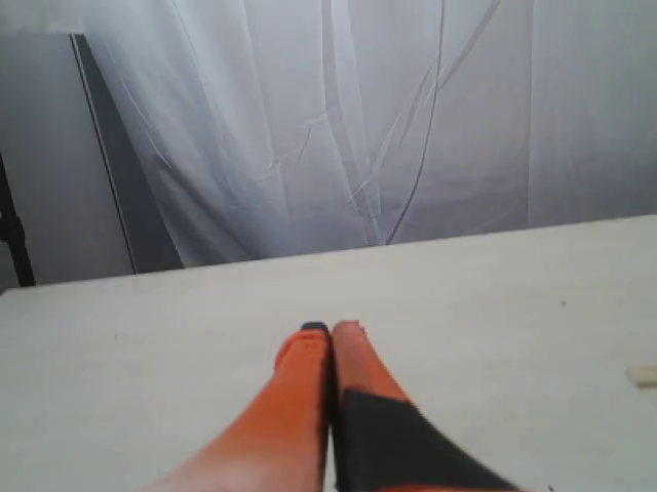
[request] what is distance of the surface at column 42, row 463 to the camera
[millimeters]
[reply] 405mm
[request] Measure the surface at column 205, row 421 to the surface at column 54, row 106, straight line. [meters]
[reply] 0.668m
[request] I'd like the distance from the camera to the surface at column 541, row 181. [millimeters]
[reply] 843mm
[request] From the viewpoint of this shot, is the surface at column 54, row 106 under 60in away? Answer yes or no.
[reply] yes
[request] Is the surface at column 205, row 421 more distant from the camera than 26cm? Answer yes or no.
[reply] yes
